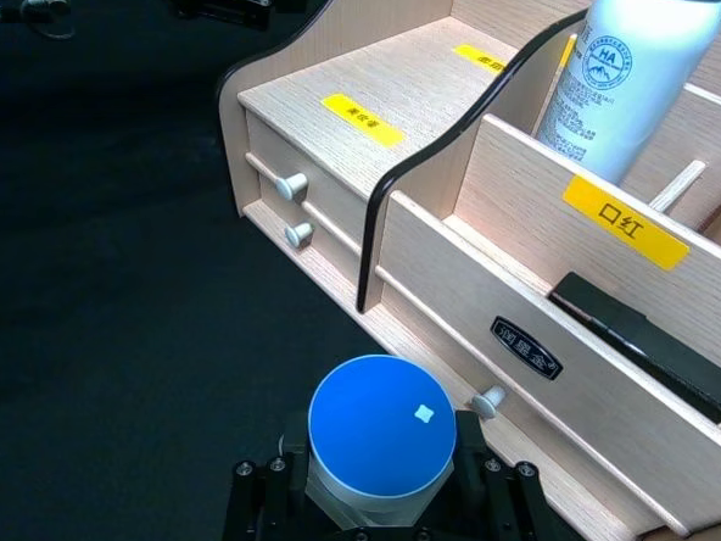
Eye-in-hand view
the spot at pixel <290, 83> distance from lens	26 centimeters
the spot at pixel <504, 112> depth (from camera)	22 centimeters
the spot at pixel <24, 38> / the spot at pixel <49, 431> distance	39 centimeters
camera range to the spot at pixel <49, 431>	22 centimeters
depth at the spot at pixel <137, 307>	26 centimeters
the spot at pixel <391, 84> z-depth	27 centimeters
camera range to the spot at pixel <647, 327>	19 centimeters
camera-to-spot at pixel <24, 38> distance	43 centimeters
